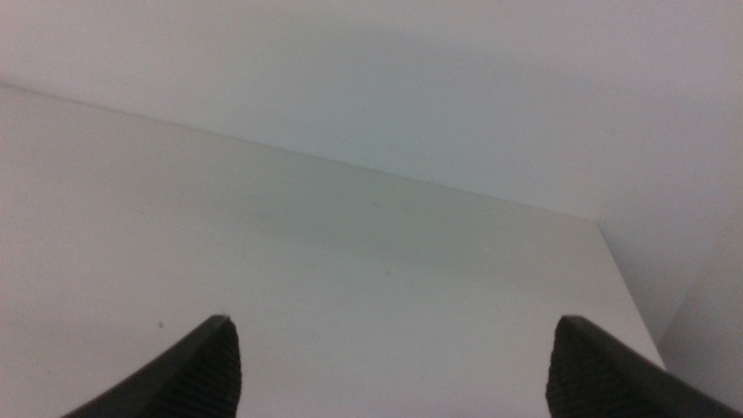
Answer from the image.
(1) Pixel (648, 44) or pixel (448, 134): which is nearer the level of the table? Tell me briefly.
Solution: The one that's lower is pixel (448, 134).
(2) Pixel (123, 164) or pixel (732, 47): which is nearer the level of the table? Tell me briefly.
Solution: The one that's lower is pixel (123, 164).
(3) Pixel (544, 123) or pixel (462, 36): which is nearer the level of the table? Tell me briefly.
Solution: Of pixel (544, 123) and pixel (462, 36), pixel (544, 123) is lower.
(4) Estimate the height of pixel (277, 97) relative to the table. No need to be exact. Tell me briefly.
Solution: Pixel (277, 97) is 61 mm above the table.
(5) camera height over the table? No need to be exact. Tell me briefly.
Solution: The lens's height over the table is 265 mm.
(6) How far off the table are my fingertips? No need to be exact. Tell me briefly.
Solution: The fingertips are 184 mm off the table.
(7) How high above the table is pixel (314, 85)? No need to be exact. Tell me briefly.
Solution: Measured up from the table, pixel (314, 85) is at 86 mm.
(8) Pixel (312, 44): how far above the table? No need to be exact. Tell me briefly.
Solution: Pixel (312, 44) is 132 mm above the table.
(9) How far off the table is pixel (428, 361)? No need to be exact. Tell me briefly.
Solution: Measured up from the table, pixel (428, 361) is at 0 mm.
